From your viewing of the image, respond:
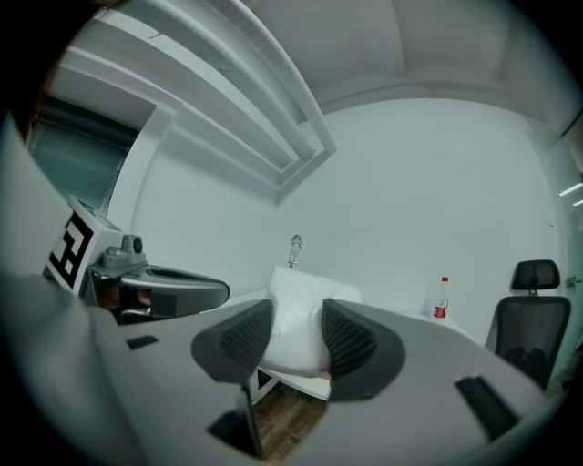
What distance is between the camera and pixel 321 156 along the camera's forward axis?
103.3cm

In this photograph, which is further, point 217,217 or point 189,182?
point 217,217

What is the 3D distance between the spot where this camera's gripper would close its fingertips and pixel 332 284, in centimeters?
5.1

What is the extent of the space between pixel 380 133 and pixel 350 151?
0.905 ft

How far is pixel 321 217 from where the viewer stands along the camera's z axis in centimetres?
94.2

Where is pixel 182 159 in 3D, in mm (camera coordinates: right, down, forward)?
(-607, -394, 579)

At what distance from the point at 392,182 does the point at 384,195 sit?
0.099 meters

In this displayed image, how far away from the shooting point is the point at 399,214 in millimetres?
675

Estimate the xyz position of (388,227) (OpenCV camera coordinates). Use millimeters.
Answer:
(544, -27, 701)

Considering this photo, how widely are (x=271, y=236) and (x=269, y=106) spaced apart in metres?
0.921

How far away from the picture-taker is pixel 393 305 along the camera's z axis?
1.991 feet

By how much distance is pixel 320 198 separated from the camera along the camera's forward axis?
0.971 metres

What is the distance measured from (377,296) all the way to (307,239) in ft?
1.883

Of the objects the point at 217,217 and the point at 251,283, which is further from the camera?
the point at 251,283

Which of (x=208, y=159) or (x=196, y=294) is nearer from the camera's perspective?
(x=196, y=294)

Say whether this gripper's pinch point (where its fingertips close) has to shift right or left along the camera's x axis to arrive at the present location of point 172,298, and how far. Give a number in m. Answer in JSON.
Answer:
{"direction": "left", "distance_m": 0.092}

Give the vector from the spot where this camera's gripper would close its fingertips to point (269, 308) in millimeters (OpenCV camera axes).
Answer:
(-13, 10, -4)

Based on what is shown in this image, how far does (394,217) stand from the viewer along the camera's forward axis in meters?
0.688

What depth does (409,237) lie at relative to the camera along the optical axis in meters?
0.629

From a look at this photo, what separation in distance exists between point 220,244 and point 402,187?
1.146 metres

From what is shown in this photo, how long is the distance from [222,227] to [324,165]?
34.13 inches

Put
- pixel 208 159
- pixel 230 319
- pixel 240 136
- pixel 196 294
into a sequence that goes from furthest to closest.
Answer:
pixel 240 136 > pixel 208 159 > pixel 196 294 > pixel 230 319

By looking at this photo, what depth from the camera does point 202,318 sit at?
61 mm

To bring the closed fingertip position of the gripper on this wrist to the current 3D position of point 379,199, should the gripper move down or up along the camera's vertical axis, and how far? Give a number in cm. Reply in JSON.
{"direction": "up", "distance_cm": 24.9}

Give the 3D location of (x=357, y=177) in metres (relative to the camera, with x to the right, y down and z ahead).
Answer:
(0.430, -0.371, 0.846)

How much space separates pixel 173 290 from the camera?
85mm

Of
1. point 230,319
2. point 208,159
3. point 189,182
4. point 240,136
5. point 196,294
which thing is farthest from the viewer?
point 240,136
